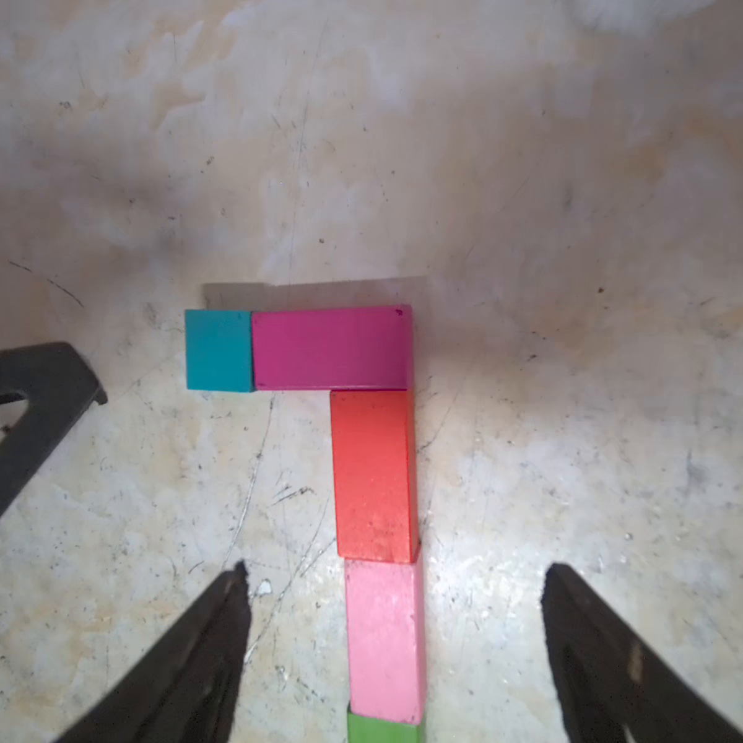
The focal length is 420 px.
What's the red rectangle at pixel [373, 473]'s width?
(1) 1.9 centimetres
(2) 3.2 centimetres
=> 2
Work out how far the teal square at pixel [218, 351] is from the magenta rectangle at pixel [330, 346].
(1) 4.9 centimetres
(2) 10.0 centimetres
(3) 2.4 centimetres
(4) 1.2 centimetres
=> 1
What's the range from the camera to the teal square?
(1) 31.1 centimetres
(2) 17.1 centimetres
=> 2
Longest visible extent of the red rectangle at pixel [373, 473]?
(1) 12.5 centimetres
(2) 3.1 centimetres
(3) 1.5 centimetres
(4) 6.2 centimetres
=> 4
Please compute the straight-line distance between the pink rectangle at pixel [385, 640] and the red rectangle at pixel [373, 473].
(1) 6.4 centimetres
(2) 10.0 centimetres
=> 1
How far is the red rectangle at pixel [373, 473] from where the picture was taken?
(1) 16.0 centimetres
(2) 30.2 centimetres
=> 1
